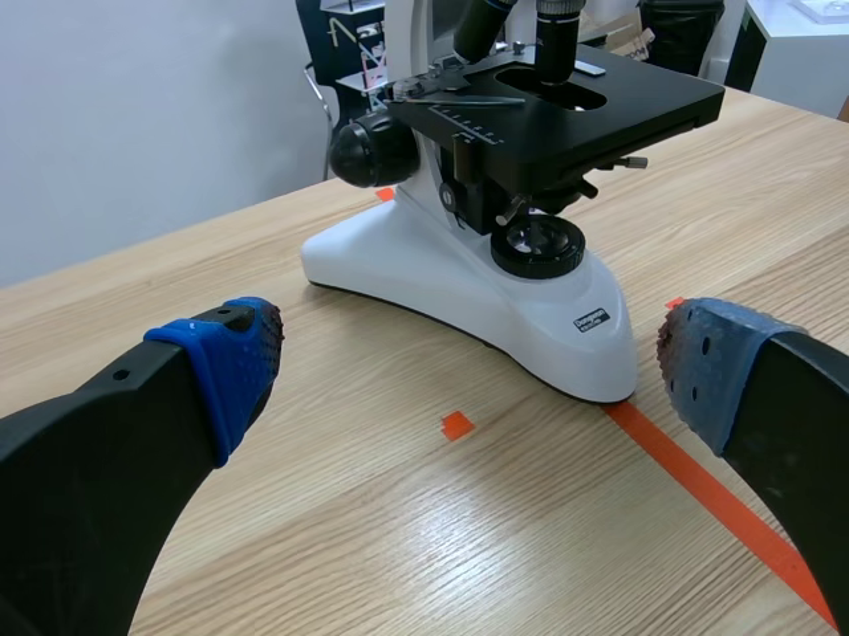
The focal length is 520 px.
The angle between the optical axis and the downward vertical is 48°.
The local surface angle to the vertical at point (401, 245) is 63°.
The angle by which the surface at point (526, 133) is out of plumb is 88°.
